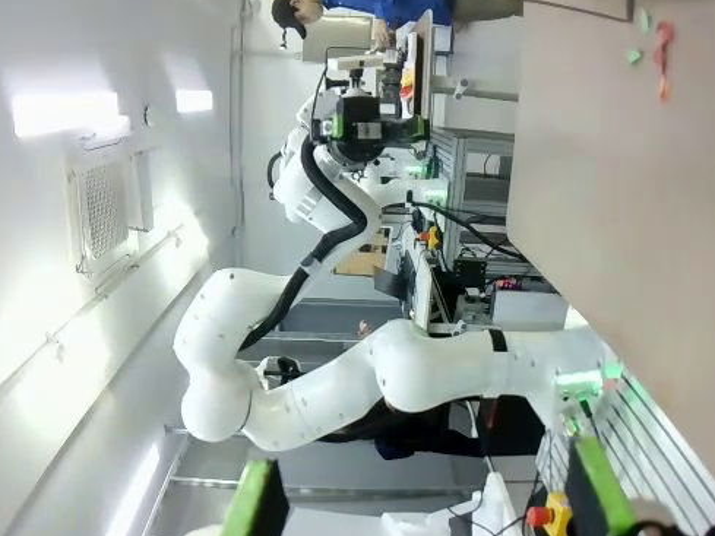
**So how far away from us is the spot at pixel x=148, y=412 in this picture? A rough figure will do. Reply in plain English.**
From the viewpoint of this photo, the spot at pixel x=148, y=412 is 354 centimeters away.

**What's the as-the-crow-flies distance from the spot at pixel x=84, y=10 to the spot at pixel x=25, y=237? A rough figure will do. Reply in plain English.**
In the real scene, the spot at pixel x=84, y=10 and the spot at pixel x=25, y=237 are separated by 132 centimeters, point to point.

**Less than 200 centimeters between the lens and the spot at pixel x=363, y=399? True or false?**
True

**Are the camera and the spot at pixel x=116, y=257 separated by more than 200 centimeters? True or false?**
True

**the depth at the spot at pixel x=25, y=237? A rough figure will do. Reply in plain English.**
The spot at pixel x=25, y=237 lies at roughly 213 centimeters from the camera.

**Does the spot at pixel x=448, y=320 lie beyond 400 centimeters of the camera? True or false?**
False

